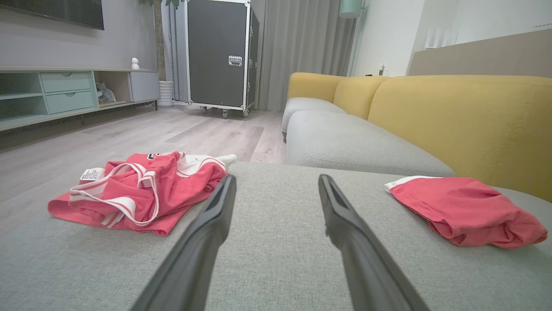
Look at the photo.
Could you estimate how far the surface at (432, 33) is from the camera, in feet? Roughly is fine. Answer: roughly 5 ft
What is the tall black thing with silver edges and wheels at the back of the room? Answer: It is a large wheeled case, like a flight case for equipment.
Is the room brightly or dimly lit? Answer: It is brightly lit, with soft, even light.
Find the difference in distance from the camera, the surface at (351, 21) versus the jersey seen at (138, 195). I need it in feet. Roughly is fine. Answer: roughly 10 ft
Depth-wise, which is further back, the low cabinet seen at (65, 92) or the folded garment seen at (465, 211)? Answer: the low cabinet
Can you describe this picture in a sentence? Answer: A gripper's two dark fingers reach over a grey padded surface with a red and white piece of clothing on each side, in a living room with a yellow and grey sofa.
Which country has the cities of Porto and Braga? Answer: Portugal
distance from camera to the wheeled black case seen at (220, 56), in feet? Roughly is fine. Answer: roughly 8 ft
